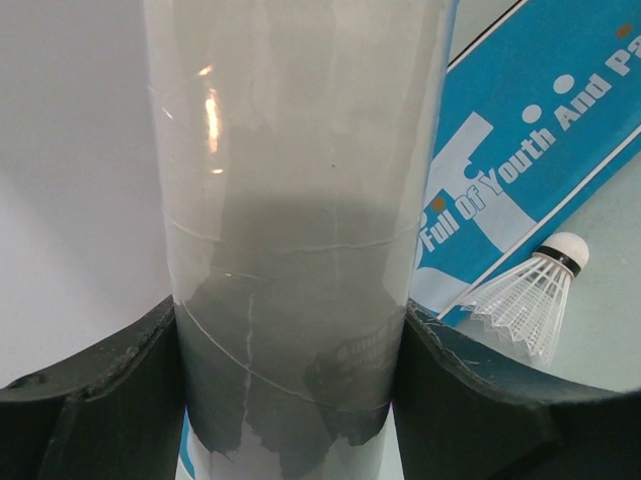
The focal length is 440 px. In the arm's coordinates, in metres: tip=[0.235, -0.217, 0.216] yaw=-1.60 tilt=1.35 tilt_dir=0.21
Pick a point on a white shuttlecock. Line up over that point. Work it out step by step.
White shuttlecock: at (519, 301)
Going straight down, the gripper lands at: (528, 347)
Error right in the image ~ 0.014 m (measured parallel to the ground, though from here the point appears left of the landing spot)
Error up in the image ~ 0.021 m
Image right, in the arm's axes = (cos(yaw), sin(yaw)) = (cos(-1.60), sin(-1.60)) = (-0.029, -1.000)
Image up, in the arm's axes = (-sin(yaw), cos(yaw)) = (1.000, -0.029)
Move = error right * image right + error up * image up = 0.014 * (-0.029, -1.000) + 0.021 * (1.000, -0.029) = (0.021, -0.015) m
New position = tip + move = (0.235, -0.217) + (0.021, -0.015) = (0.256, -0.232) m
Distance to move = sqrt(0.021**2 + (-0.015)**2) = 0.026 m
Lined up already (within 0.02 m)? 0.026 >= 0.02, so no
